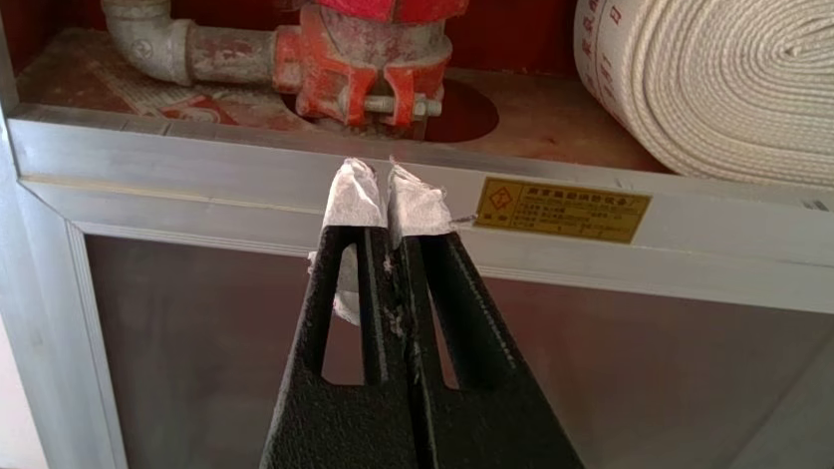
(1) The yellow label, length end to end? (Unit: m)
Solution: 0.088
